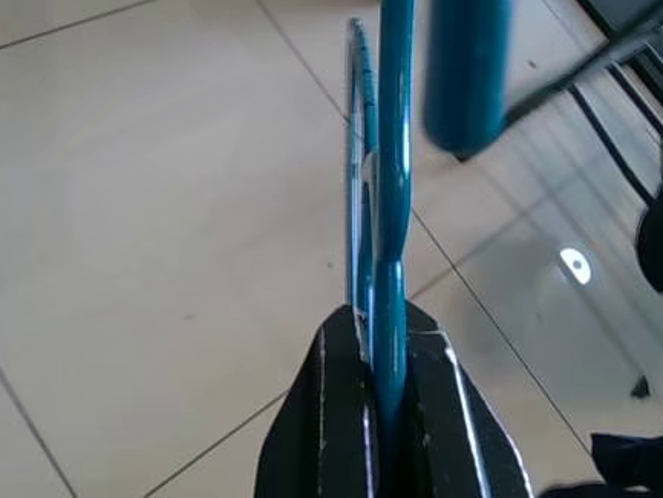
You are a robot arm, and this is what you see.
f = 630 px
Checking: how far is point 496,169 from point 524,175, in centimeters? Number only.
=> 5.7
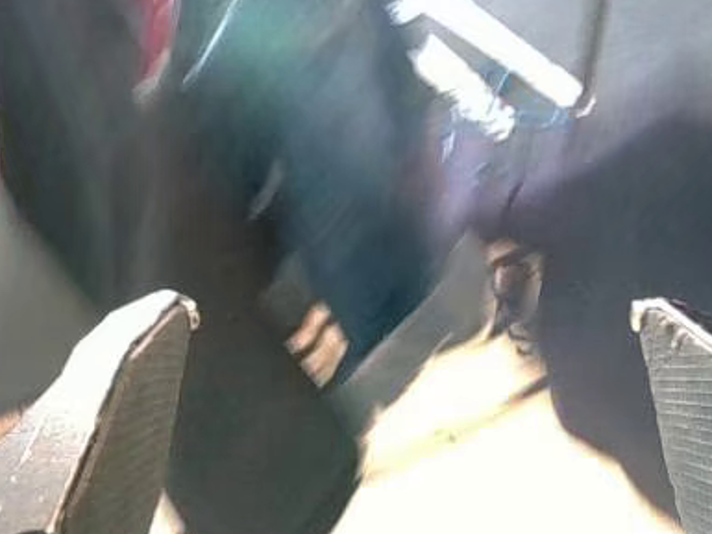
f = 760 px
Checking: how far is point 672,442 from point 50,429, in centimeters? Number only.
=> 7.8
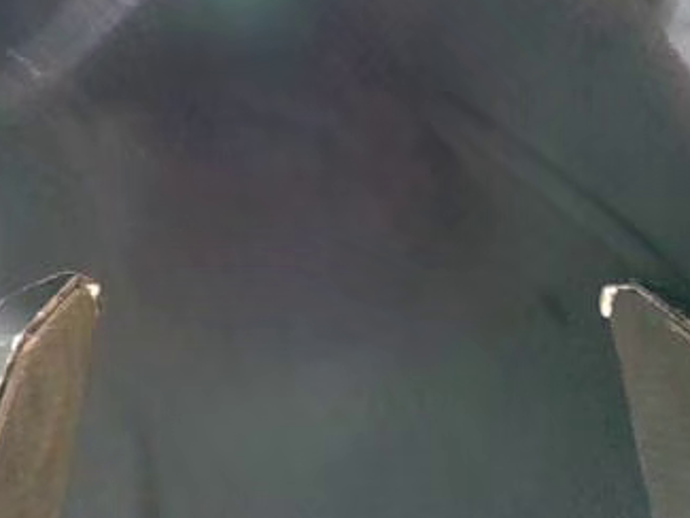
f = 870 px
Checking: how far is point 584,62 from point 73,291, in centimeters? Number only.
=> 6.1
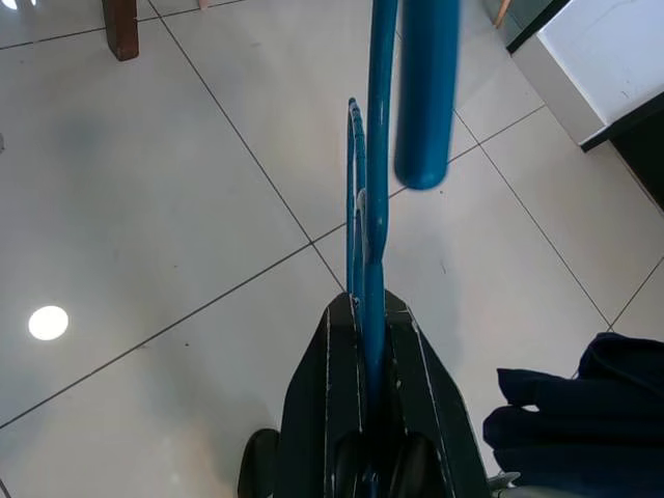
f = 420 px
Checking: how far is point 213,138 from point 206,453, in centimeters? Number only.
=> 58.5
